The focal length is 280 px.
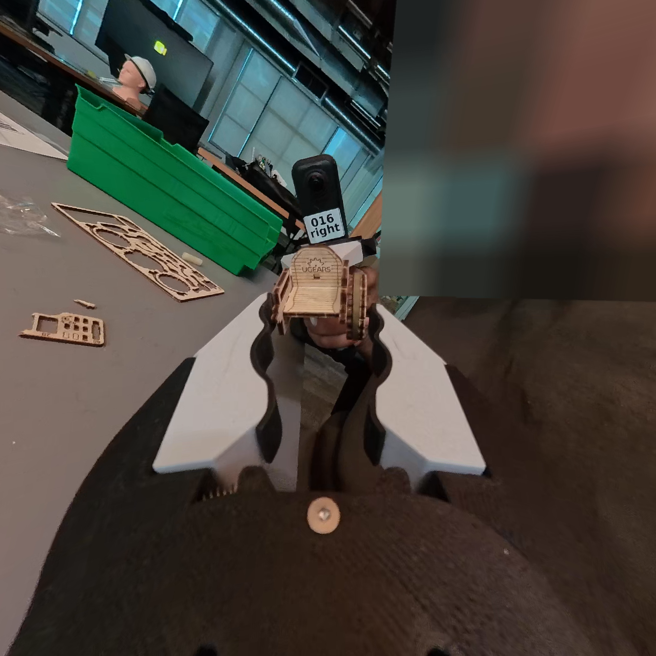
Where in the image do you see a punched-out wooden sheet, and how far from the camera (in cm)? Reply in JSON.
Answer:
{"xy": [135, 248], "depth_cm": 31.3}

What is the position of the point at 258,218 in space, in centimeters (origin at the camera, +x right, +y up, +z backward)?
(-10.3, 16.2, -40.9)

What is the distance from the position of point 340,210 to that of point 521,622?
0.975 ft

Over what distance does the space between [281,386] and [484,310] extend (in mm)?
216

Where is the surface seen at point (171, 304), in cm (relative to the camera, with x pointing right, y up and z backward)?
(-15.5, 2.3, -27.3)

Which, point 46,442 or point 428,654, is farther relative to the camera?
point 46,442

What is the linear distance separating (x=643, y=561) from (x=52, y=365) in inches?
11.93

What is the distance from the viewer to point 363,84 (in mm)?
4157

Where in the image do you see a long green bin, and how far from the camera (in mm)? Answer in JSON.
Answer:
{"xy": [170, 191], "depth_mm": 394}

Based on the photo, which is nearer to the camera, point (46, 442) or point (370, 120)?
point (46, 442)

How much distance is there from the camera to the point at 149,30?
420.7 cm

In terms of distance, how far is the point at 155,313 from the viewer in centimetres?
24.8

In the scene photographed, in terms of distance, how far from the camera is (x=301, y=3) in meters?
3.409

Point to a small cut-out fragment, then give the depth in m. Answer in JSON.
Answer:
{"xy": [65, 328], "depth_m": 0.177}

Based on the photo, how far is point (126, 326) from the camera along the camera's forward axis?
213mm

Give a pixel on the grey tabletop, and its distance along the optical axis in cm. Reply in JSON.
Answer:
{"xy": [89, 390], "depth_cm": 15.6}

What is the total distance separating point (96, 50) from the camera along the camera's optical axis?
14.937 feet

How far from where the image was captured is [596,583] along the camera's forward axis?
46 millimetres

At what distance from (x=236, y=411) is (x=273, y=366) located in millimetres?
229

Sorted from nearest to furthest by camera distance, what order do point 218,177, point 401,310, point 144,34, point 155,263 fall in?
1. point 155,263
2. point 218,177
3. point 401,310
4. point 144,34

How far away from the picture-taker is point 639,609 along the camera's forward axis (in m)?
0.115
